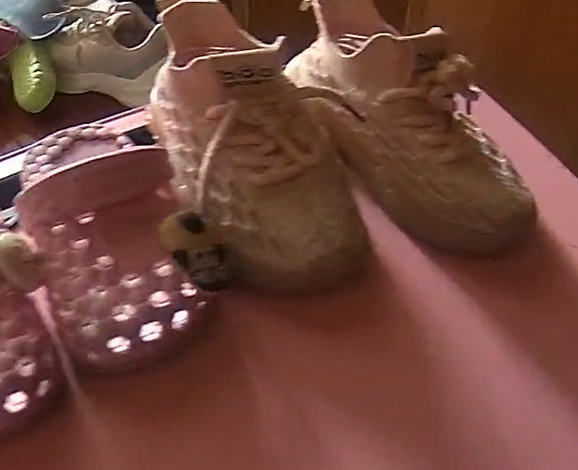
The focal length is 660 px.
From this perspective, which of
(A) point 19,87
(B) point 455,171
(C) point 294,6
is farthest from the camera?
(A) point 19,87

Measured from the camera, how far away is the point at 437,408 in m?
0.247

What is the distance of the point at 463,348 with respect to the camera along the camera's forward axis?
268 mm

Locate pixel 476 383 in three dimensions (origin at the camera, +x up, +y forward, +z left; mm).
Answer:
(-57, 257, -78)

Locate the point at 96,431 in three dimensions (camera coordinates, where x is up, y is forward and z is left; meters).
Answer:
(-0.074, 0.231, 0.072)

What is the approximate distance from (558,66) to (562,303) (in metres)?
0.174

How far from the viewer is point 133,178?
25.4cm

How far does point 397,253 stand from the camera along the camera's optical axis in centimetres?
30.2

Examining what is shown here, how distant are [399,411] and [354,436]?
0.022 meters

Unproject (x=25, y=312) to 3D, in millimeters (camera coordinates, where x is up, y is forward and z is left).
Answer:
(-27, 230, 98)

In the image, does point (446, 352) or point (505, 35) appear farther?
point (505, 35)

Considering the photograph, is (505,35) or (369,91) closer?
(369,91)

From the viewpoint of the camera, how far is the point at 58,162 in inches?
12.20

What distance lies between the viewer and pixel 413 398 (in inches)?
9.84

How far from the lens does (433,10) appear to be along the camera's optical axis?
45.0cm

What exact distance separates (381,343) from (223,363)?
0.065 metres

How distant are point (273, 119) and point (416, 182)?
0.073 meters

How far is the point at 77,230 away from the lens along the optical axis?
0.802 feet

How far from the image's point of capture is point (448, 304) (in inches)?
11.15

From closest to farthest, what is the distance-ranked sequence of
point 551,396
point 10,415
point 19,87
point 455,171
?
point 10,415, point 551,396, point 455,171, point 19,87

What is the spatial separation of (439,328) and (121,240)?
0.136 m

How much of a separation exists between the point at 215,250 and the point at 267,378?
0.054 metres

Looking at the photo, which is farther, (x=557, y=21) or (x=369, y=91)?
(x=557, y=21)
